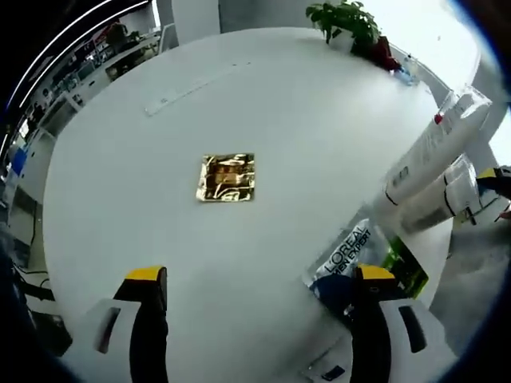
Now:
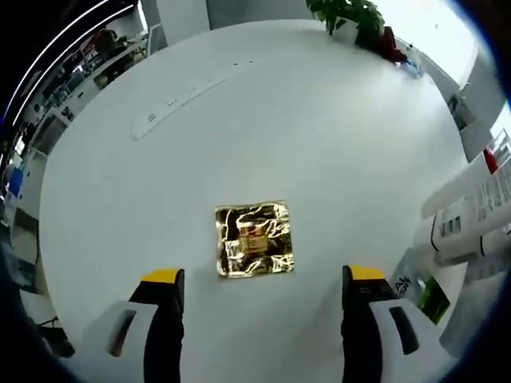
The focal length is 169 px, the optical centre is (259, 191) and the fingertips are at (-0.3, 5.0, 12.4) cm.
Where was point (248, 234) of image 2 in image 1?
[223, 171]
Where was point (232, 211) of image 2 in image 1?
[214, 157]
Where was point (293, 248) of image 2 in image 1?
[255, 183]
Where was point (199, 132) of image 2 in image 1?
[199, 111]
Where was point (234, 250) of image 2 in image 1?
[211, 182]
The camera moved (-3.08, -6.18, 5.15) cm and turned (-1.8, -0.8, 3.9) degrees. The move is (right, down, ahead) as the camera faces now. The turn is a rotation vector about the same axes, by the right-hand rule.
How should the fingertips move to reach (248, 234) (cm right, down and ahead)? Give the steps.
Same point in image 1: (223, 171)
Lens distortion: small
Without the rotation = (223, 171) rotated by (1.8, 0.8, -3.9) degrees = (224, 168)
Disparity in y = 168 - 234 = -66 px
Pixels from centre = 168 - 191 = -23 px
Depth = (focal length * move down - pixels from centre * move ahead) / disparity = (169 * (-6.18) - (-23) * 5.15) / (-66) = (-1044.42 - (-118.45)) / (-66) = -925.97 / (-66) = 14.0 cm
Right of the camera = (x - centre x) * depth / focal length = (248 - 259) * 14.0 / 169 = -0.9 cm
Down from the camera = (y - centre y) * depth / focal length = (234 - 191) * 14.0 / 169 = 3.6 cm
From the fingertips = (right, down, depth) - fingertips = (-0.9, 3.6, 14.0) - (-0.3, 5.0, 12.4) = (-0.6, -1.4, 1.6) cm
Between the fingers? no
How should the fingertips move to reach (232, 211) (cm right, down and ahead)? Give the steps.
Same point in image 1: (214, 157)
Lens distortion: small
Without the rotation = (214, 157) rotated by (1.8, 0.8, -3.9) degrees = (214, 155)
Disparity in y = 155 - 211 = -56 px
Pixels from centre = 155 - 191 = -36 px
Depth = (focal length * move down - pixels from centre * move ahead) / disparity = (169 * (-6.18) - (-36) * 5.15) / (-56) = (-1044.42 - (-185.4)) / (-56) = -859.02 / (-56) = 15.3 cm
Right of the camera = (x - centre x) * depth / focal length = (232 - 259) * 15.3 / 169 = -2.4 cm
Down from the camera = (y - centre y) * depth / focal length = (211 - 191) * 15.3 / 169 = 1.8 cm
From the fingertips = (right, down, depth) - fingertips = (-2.4, 1.8, 15.3) - (-0.3, 5.0, 12.4) = (-2.1, -3.2, 2.9) cm
Between the fingers? no
